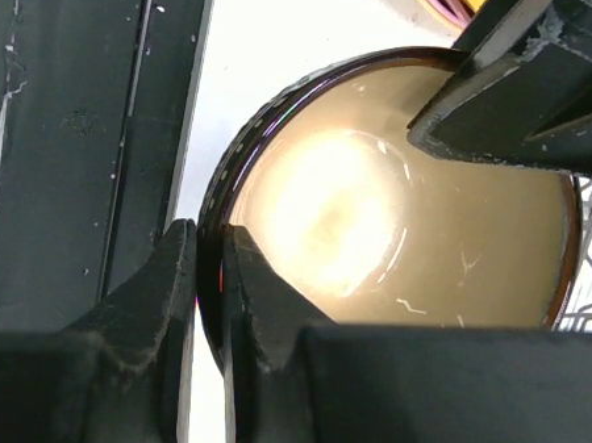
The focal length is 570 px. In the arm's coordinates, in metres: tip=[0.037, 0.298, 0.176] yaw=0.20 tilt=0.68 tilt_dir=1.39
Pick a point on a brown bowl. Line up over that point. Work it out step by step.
Brown bowl: at (411, 238)
Spot straight below the gripper: (120, 116)
Error right in the image ≈ 0.070 m
Error up in the image ≈ -0.015 m
Image right, in the arm's axes = (cos(yaw), sin(yaw)) = (cos(0.20), sin(0.20)) = (0.980, 0.199)
Image up, in the arm's axes = (-sin(yaw), cos(yaw)) = (-0.199, 0.980)
Move = error right · image right + error up · image up = 0.070 · (0.980, 0.199) + (-0.015) · (-0.199, 0.980) = (0.072, -0.001) m
Target = tip + move = (0.037, 0.298) + (0.072, -0.001) = (0.109, 0.297) m
Length of the move = √(0.072² + (-0.001)²) = 0.072 m
Lined up already (within 0.02 m)? 0.072 ≥ 0.02, so no
